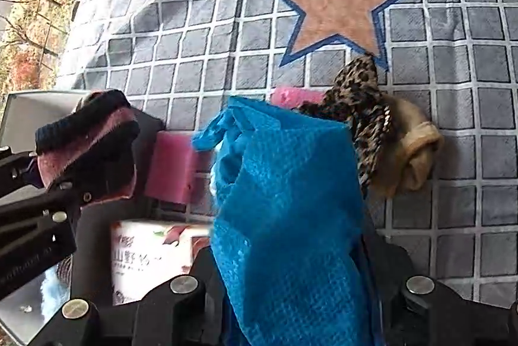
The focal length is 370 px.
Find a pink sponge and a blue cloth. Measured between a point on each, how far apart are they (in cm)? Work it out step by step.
Pink sponge: pixel (175, 159), depth ≈ 34.0 cm
Blue cloth: pixel (291, 207), depth ≈ 8.6 cm
Gap in the image plane ≈ 12.2 cm
Depth gap = 34.0 − 8.6 = 25.4 cm
Straight-line distance = √(gap in the image plane² + depth gap²) = √(12.2² + 25.4²) = 28.2 cm
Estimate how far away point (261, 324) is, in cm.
7.6
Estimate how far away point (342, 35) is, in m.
0.344
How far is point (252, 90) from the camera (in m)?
0.359
